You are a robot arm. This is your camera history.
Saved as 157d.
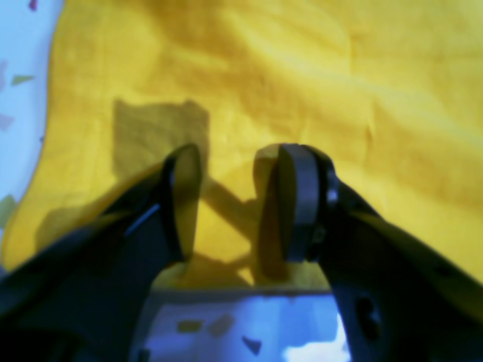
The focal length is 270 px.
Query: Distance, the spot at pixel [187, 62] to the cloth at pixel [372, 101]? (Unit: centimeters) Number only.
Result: 8.4
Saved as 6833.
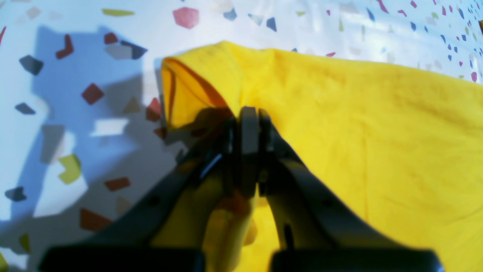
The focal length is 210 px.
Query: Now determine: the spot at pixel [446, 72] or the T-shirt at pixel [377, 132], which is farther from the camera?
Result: spot at pixel [446, 72]
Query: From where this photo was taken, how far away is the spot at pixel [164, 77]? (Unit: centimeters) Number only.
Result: 10.6
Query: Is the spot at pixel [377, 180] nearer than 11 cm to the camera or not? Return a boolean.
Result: false
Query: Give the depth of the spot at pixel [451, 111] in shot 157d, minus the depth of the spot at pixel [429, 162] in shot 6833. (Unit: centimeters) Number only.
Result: -4.3
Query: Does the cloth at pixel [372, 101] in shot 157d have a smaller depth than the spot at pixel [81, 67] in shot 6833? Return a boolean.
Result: false
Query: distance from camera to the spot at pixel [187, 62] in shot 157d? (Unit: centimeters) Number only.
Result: 12.1
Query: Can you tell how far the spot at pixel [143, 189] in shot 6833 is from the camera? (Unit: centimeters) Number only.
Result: 10.1
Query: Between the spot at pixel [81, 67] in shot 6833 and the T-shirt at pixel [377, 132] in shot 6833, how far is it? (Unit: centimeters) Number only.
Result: 18.5
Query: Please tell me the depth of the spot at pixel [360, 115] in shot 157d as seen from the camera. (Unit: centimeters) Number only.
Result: 11.9
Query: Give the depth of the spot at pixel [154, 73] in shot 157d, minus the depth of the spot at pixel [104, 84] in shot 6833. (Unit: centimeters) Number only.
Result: 2.3
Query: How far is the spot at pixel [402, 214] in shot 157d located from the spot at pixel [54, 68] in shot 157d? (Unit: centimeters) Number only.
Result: 16.5
